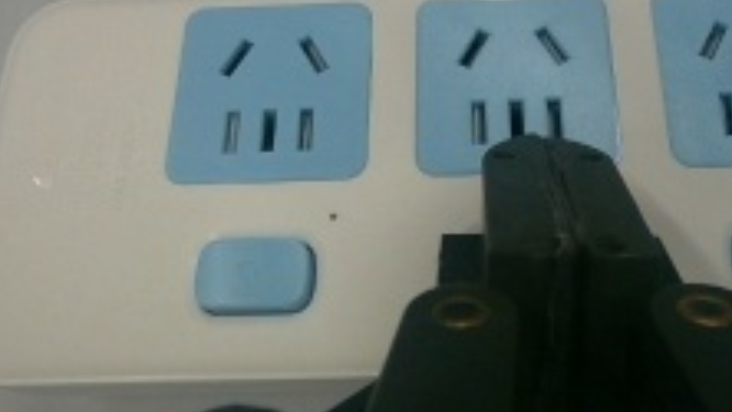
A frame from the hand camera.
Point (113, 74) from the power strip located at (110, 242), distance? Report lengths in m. 0.031 metres
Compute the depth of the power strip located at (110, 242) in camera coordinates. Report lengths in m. 0.122 metres
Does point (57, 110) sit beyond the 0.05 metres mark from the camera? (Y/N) Y
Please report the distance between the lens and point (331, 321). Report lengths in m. 0.111 metres
